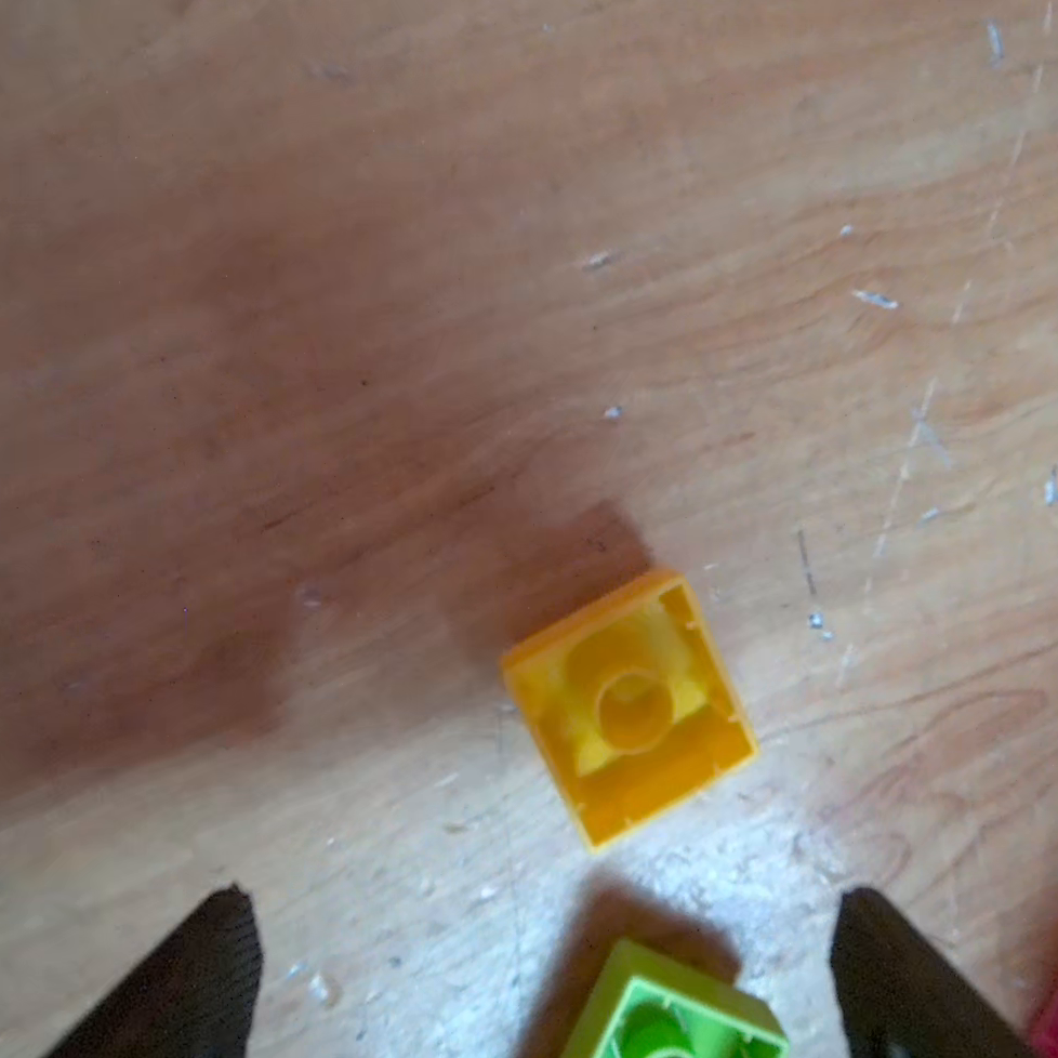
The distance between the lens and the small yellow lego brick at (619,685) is 12 cm.
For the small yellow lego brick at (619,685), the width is 3 cm.
